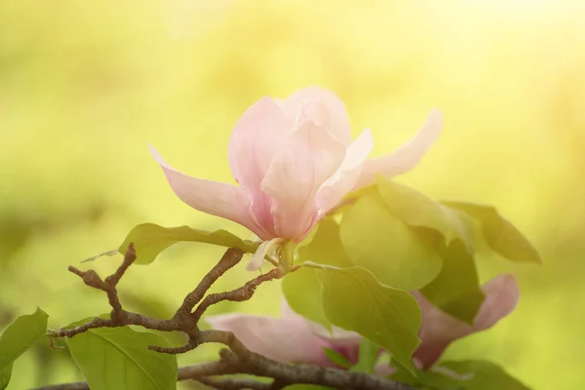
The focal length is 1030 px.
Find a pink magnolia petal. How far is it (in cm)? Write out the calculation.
Location: (257, 152)
Opposite edges: (259, 224), (262, 97)
Size in pixels = √((262 - 259)² + (224 - 97)²) = 127 px
True size ≈ 7.0 cm
Depth = focal length × true size / size in pixels = 1030 × 7.0 / 127 = 56.8 cm
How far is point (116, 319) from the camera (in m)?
0.51
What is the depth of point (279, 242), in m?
0.57
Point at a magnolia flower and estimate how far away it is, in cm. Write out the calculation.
Location: (344, 342)
Opposite edges: (215, 328), (514, 307)
Size in pixels = √((514 - 215)² + (328 - 307)²) = 300 px
True size ≈ 20.5 cm
Depth = focal length × true size / size in pixels = 1030 × 20.5 / 300 = 70.4 cm
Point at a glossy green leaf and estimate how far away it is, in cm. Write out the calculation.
Location: (170, 237)
Opposite edges: (84, 260), (257, 243)
Size in pixels = √((257 - 84)² + (260 - 243)²) = 174 px
True size ≈ 9.3 cm
Depth = focal length × true size / size in pixels = 1030 × 9.3 / 174 = 55.1 cm
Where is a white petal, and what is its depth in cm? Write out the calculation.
Location: (210, 195)
Opposite edges: (150, 152), (264, 233)
Size in pixels = √((264 - 150)² + (233 - 152)²) = 140 px
True size ≈ 7.7 cm
Depth = focal length × true size / size in pixels = 1030 × 7.7 / 140 = 56.6 cm
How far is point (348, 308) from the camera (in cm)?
57.7
